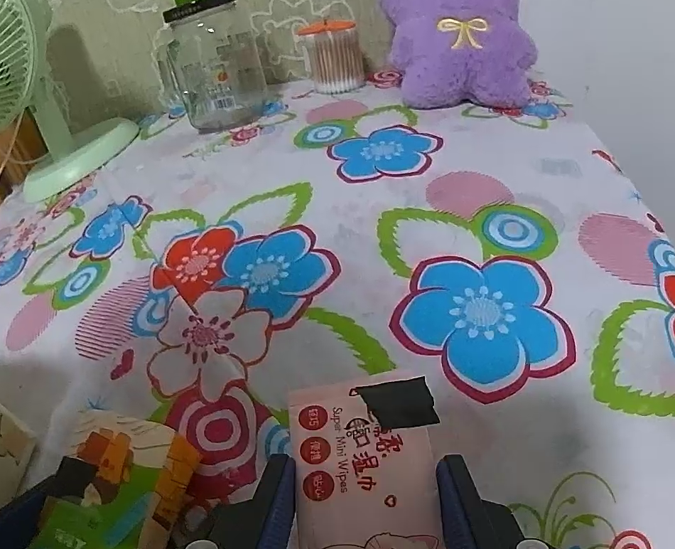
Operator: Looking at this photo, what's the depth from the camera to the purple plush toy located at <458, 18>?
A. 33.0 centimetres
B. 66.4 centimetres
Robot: A
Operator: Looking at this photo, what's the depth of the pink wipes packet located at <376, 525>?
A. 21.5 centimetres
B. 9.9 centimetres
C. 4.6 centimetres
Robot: B
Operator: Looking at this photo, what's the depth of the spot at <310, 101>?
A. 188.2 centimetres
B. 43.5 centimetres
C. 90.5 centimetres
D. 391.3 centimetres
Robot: B
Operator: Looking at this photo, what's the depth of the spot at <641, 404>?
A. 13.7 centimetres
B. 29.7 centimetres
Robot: A
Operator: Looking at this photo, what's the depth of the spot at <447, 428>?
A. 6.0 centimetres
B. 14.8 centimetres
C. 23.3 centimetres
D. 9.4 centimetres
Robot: B
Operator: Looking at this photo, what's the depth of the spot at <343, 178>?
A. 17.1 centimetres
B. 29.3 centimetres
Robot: B
